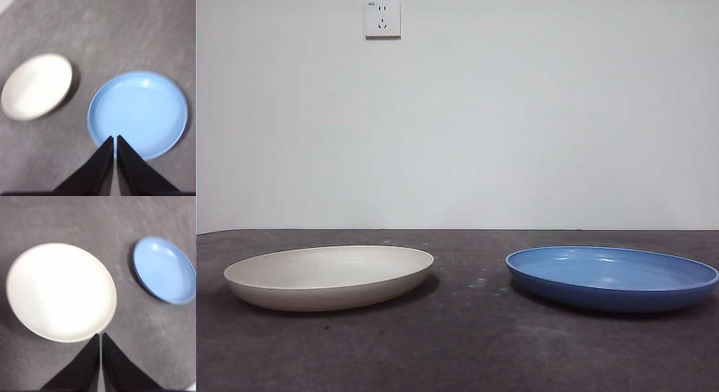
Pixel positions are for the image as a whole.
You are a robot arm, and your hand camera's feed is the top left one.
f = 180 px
gripper tip distance to the white plate at pixel <37, 86>	0.437 m
end effector approach distance the blue plate at pixel <137, 114>	0.248 m
side shift to align with the blue plate at pixel <137, 114>	0.050 m right
